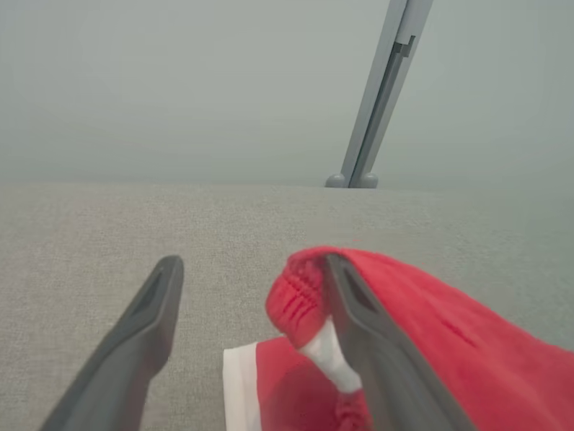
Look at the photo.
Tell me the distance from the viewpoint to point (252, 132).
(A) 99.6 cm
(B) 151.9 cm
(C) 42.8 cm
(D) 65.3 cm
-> D
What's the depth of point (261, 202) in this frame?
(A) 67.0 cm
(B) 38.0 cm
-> B
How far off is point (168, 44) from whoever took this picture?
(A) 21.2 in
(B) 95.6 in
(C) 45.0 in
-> A
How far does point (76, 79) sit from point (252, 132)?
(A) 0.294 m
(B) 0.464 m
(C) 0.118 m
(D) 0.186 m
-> A
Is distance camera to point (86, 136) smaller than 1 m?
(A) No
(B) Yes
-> B
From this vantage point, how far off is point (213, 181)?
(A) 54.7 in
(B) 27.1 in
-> B
